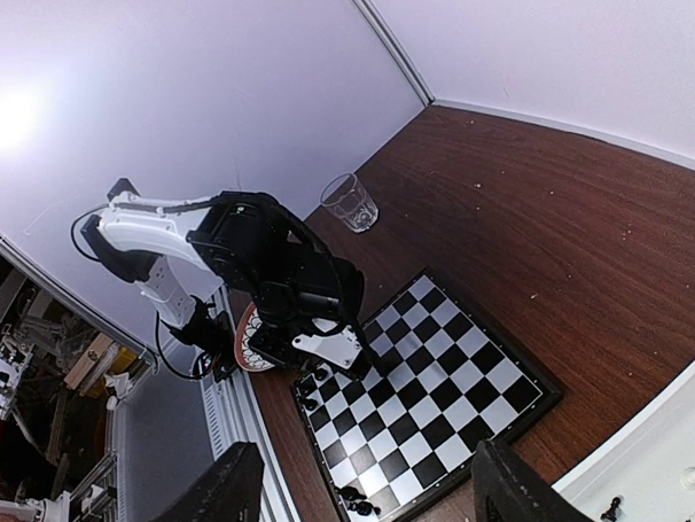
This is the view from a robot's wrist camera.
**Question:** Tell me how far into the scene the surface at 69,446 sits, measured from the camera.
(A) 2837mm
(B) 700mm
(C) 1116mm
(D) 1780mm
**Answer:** (A)

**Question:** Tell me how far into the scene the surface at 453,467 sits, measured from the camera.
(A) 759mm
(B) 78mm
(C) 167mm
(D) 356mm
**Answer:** (D)

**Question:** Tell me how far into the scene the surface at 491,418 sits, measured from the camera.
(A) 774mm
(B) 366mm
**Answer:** (B)

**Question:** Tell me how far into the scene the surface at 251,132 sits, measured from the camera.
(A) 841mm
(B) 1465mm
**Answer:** (A)

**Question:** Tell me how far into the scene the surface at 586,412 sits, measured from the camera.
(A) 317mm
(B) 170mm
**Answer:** (A)

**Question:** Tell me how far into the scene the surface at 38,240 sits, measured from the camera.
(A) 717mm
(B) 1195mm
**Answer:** (A)

